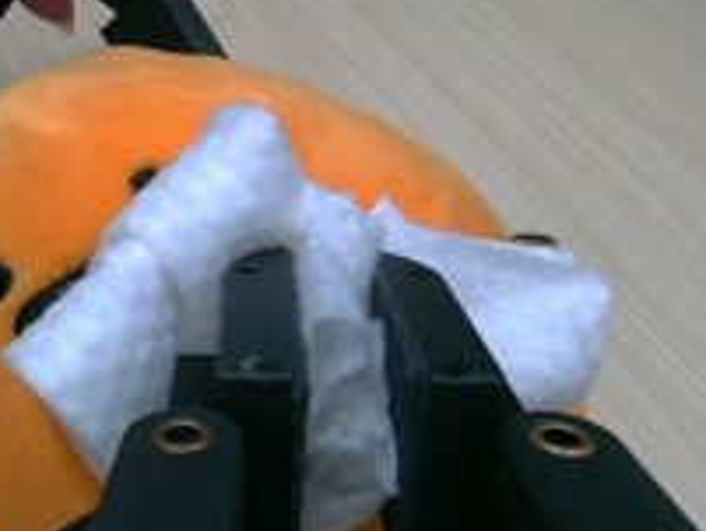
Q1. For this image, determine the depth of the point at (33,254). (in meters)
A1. 0.095 meters.

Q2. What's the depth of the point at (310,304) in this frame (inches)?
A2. 3.7 inches.

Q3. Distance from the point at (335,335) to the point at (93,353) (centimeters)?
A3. 2.8 centimeters.

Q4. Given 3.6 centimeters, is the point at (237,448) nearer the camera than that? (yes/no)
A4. No.

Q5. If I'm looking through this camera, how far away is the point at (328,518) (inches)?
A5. 3.3 inches.

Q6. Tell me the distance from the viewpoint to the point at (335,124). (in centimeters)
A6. 12.5 centimeters.

